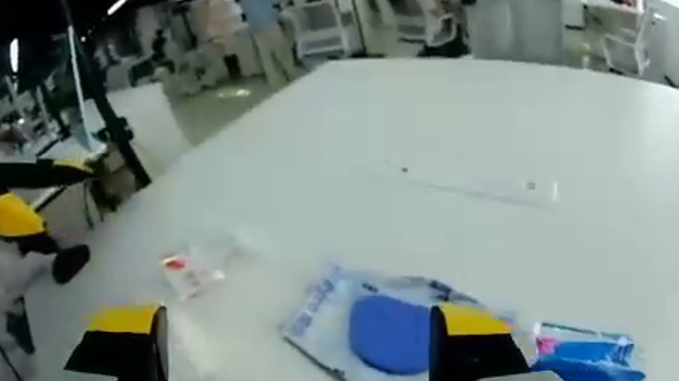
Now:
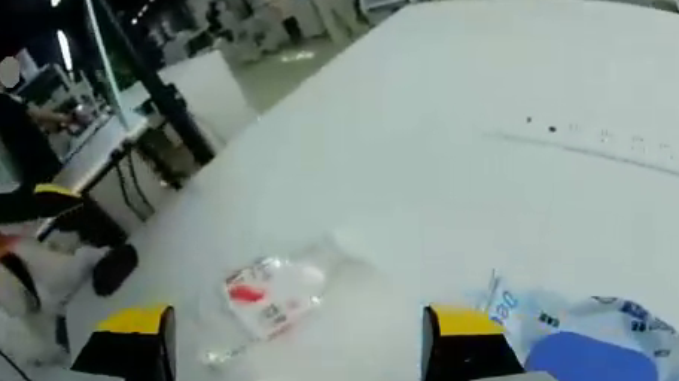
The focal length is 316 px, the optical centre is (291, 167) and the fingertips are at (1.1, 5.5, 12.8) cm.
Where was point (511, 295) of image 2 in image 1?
[341, 270]
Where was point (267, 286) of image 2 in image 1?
[188, 259]
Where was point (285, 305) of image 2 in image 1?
[199, 274]
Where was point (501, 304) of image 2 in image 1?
[335, 275]
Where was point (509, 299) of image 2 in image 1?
[339, 273]
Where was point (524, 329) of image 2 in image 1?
[351, 292]
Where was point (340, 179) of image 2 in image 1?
[246, 200]
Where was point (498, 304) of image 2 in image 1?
[332, 275]
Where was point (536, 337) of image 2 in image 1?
[357, 298]
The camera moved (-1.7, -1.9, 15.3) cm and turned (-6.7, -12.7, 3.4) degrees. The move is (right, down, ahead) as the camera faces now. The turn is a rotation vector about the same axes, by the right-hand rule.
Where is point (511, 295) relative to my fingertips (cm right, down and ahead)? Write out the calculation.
In image 1: (341, 270)
Lens distortion: too large to triangulate
Estimated depth ≈ 16.5 cm
Right of the camera ≈ 15.1 cm
Down from the camera ≈ 8.8 cm
From the fingertips = (right, down, depth) - fingertips = (15.1, 8.8, 16.5) - (1.1, 5.5, 12.8) = (14.0, 3.3, 3.7) cm
Would the fingertips close on that exact spot? no
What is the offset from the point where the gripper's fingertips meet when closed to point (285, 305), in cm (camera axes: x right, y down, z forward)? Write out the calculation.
In image 1: (199, 274)
Lens distortion: small
Without the rotation = (199, 274) rotated by (6.7, 12.7, -3.4) degrees = (278, 234)
Parallax in y = 234 - 305 = -71 px
Pixels from centre = 234 - 167 = 67 px
Depth = (focal length · move down - pixels from centre · move ahead) / parallax = (316 · (-1.9) - 67 · 15.3) / (-71) = (-600.4 - 1025.1) / (-71) = -1625.5 / (-71) = 22.9 cm
Right of the camera ≈ -0.5 cm
Down from the camera ≈ 10.8 cm
From the fingertips = (right, down, depth) - fingertips = (-0.5, 10.8, 22.9) - (1.1, 5.5, 12.8) = (-1.6, 5.3, 10.1) cm
Would the fingertips close on that exact spot? no
